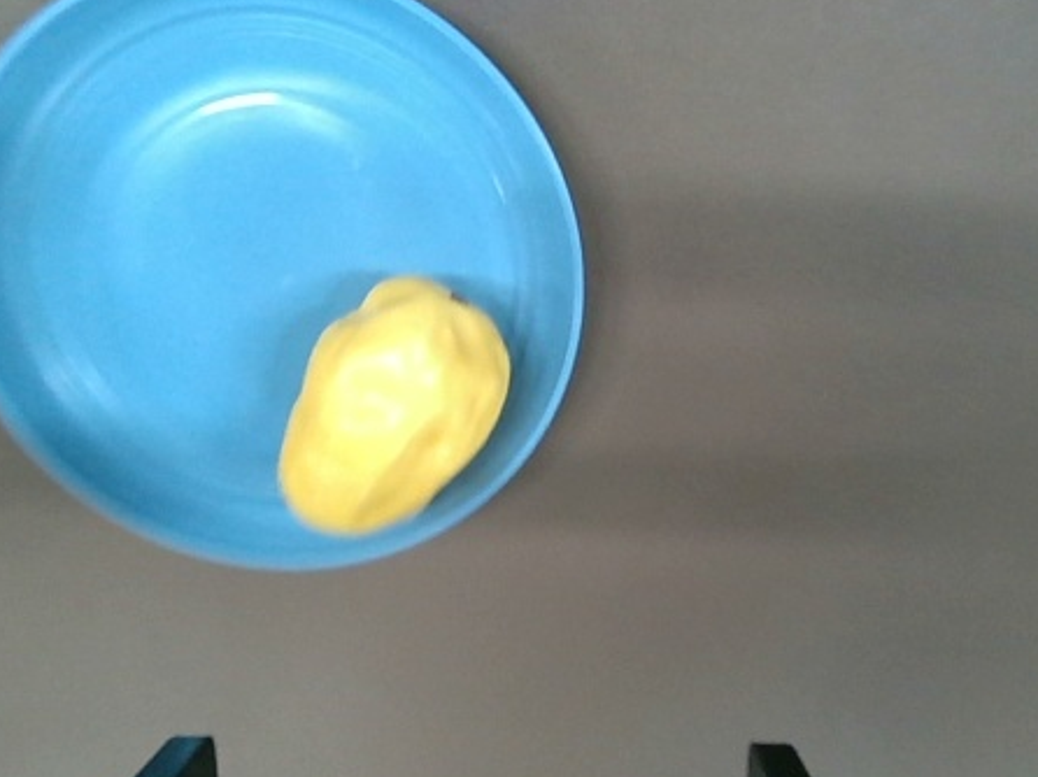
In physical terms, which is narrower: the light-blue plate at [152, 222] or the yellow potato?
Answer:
The yellow potato.
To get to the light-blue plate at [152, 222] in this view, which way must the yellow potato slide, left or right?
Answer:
Left.
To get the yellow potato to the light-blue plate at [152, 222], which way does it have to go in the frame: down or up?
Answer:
Up.
